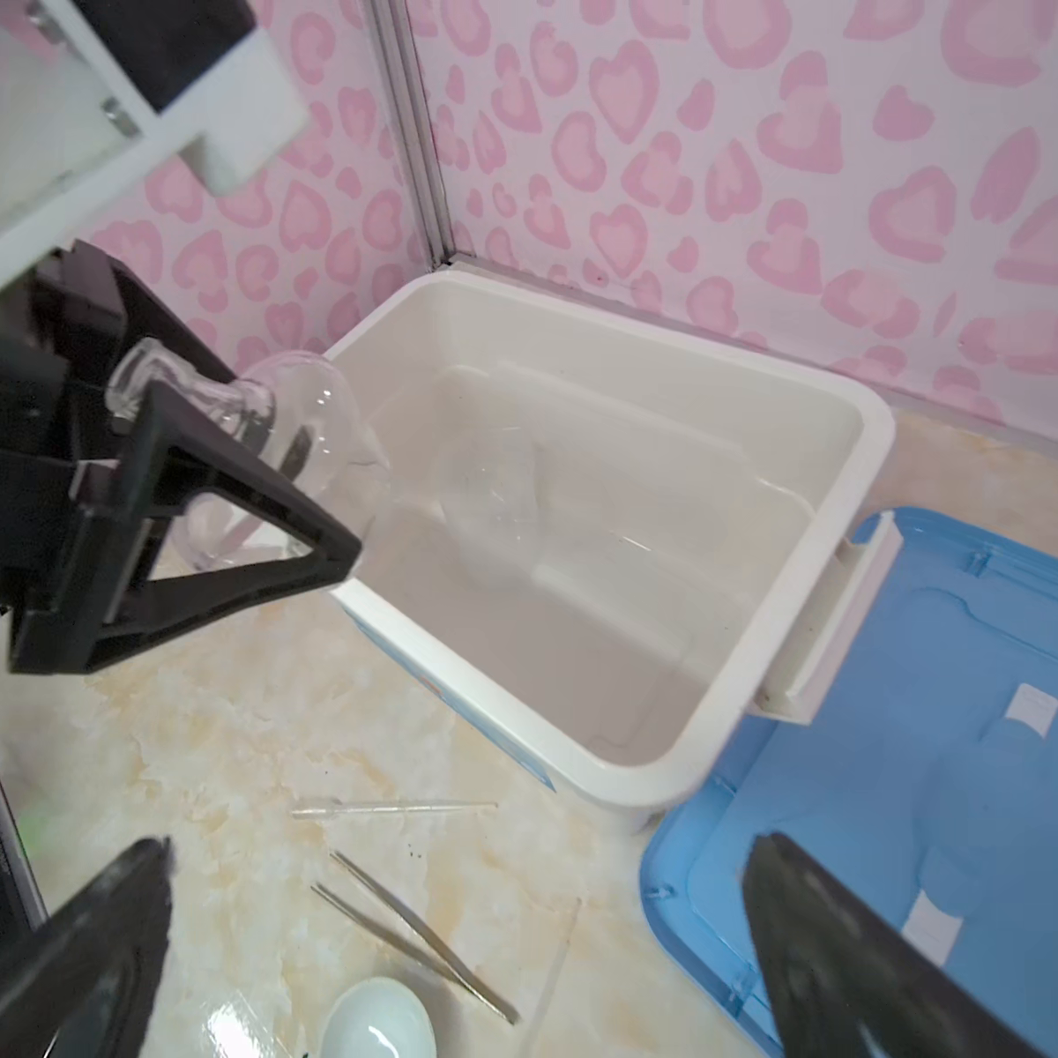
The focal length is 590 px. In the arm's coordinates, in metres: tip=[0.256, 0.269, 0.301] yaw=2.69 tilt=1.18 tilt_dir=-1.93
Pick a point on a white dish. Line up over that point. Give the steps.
White dish: at (375, 1023)
Where the gripper would land: (576, 1002)
Offset right in the picture ≈ -0.106 m
Offset up in the picture ≈ -0.006 m
Picture right, in the arm's axes = (cos(yaw), sin(yaw)) = (cos(2.69), sin(2.69)) = (-0.900, 0.436)
Picture up, in the arm's axes = (-sin(yaw), cos(yaw)) = (-0.436, -0.900)
Move = offset right × picture right + offset up × picture up = -0.106 × (-0.900, 0.436) + (-0.006) × (-0.436, -0.900) = (0.098, -0.041) m
Goal = tip + move = (0.256, 0.269) + (0.098, -0.041) = (0.354, 0.228) m
Length of the move = √(0.098² + (-0.041)²) = 0.106 m
Lined up to begin with (within 0.02 m)? 0.106 ≥ 0.02, so no
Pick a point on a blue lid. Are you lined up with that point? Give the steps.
Blue lid: at (1039, 780)
Where the gripper would land: (576, 1002)
Offset right in the picture ≈ 0.262 m
Offset up in the picture ≈ 0.085 m
Picture right, in the arm's axes = (cos(yaw), sin(yaw)) = (cos(2.69), sin(2.69)) = (-0.900, 0.436)
Picture up, in the arm's axes = (-sin(yaw), cos(yaw)) = (-0.436, -0.900)
Move = offset right × picture right + offset up × picture up = 0.262 × (-0.900, 0.436) + 0.085 × (-0.436, -0.900) = (-0.273, 0.038) m
Goal = tip + move = (0.256, 0.269) + (-0.273, 0.038) = (-0.017, 0.307) m
Length of the move = √((-0.273)² + 0.038²) = 0.276 m
Lined up (within 0.02 m)? 0.276 ≥ 0.02, so no
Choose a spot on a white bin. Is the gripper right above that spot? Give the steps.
White bin: at (710, 453)
Where the gripper would land: (576, 1002)
Offset right in the picture ≈ 0.125 m
Offset up in the picture ≈ 0.249 m
Picture right, in the arm's axes = (cos(yaw), sin(yaw)) = (cos(2.69), sin(2.69)) = (-0.900, 0.436)
Picture up, in the arm's axes = (-sin(yaw), cos(yaw)) = (-0.436, -0.900)
Move = offset right × picture right + offset up × picture up = 0.125 × (-0.900, 0.436) + 0.249 × (-0.436, -0.900) = (-0.221, -0.170) m
Goal = tip + move = (0.256, 0.269) + (-0.221, -0.170) = (0.035, 0.099) m
Length of the move = √((-0.221)² + (-0.170)²) = 0.279 m
Lined up (within 0.02 m)? 0.279 ≥ 0.02, so no
